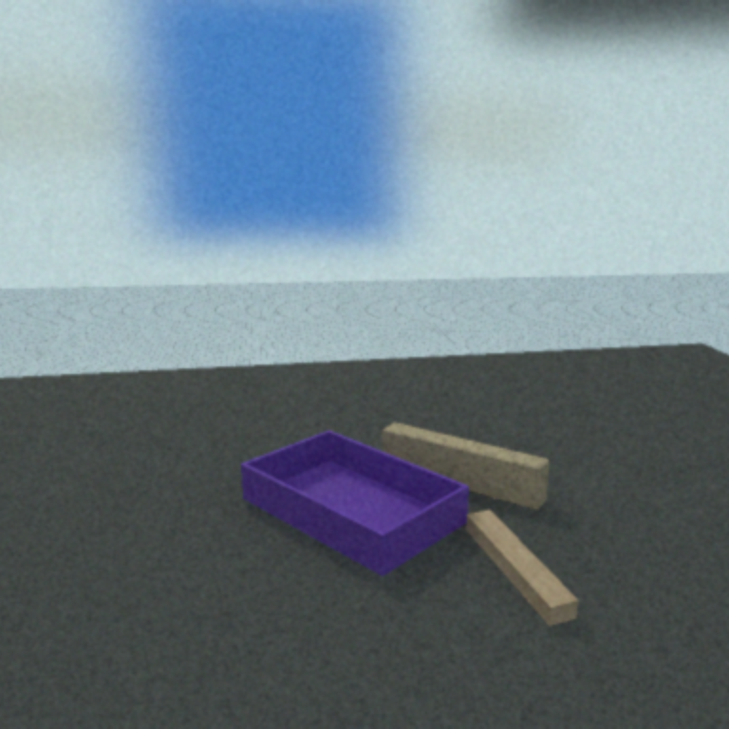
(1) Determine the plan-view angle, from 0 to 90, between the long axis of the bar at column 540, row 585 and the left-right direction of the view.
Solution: 73°
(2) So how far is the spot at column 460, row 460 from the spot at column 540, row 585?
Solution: 0.105 m
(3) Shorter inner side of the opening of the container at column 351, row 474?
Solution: 0.058 m
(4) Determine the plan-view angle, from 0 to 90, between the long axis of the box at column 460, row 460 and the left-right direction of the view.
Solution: 34°
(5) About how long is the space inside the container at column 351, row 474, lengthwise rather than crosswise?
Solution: 0.101 m
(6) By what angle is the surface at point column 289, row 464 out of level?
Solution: 89°
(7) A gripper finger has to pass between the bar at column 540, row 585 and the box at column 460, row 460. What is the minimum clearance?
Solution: 0.027 m
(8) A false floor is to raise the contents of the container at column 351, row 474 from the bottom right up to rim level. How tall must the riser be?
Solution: 0.019 m
